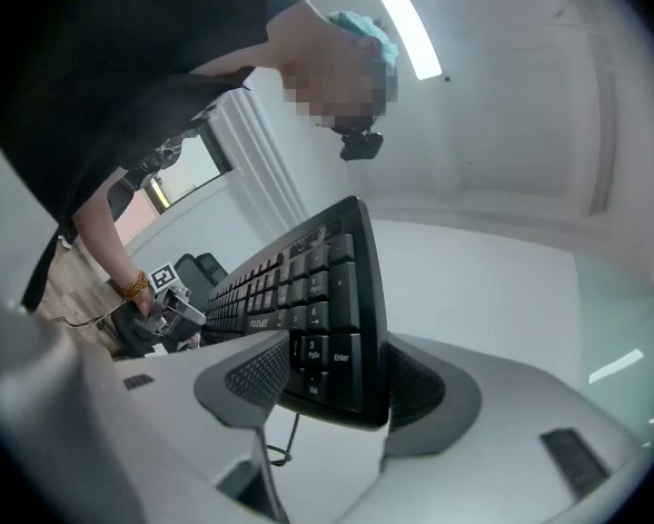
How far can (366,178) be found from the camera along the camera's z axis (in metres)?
2.369

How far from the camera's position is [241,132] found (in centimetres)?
134.9

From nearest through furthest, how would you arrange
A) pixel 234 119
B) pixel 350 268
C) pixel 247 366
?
pixel 247 366, pixel 350 268, pixel 234 119

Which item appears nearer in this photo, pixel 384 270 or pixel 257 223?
pixel 384 270

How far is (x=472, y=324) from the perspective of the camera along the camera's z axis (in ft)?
1.960

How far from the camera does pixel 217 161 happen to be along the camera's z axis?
61.30 inches

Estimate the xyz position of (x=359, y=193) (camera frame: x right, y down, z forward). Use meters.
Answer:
(0.546, -1.151, 2.626)

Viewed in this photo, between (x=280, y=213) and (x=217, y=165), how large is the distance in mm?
955

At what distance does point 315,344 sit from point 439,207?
2.109 m

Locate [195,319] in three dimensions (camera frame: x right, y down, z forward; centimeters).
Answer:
(-27.8, 12.5, 29.7)

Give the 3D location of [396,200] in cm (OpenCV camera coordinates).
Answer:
(97.1, -85.1, 213.9)

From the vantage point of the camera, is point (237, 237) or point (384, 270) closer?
point (384, 270)

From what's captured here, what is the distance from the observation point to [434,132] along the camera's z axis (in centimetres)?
133.5

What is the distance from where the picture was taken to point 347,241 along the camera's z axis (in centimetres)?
10.9

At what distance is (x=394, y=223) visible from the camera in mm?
1516

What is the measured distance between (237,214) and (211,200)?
30.1cm

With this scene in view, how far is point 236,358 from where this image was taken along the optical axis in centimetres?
7.0

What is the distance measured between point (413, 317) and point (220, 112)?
240.1 cm

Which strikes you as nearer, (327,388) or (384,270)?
(327,388)

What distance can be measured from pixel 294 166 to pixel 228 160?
76.8cm

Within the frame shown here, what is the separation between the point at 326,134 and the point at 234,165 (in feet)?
4.294

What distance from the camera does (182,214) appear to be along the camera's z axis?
50.87 inches

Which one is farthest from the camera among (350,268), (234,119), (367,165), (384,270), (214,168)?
(367,165)
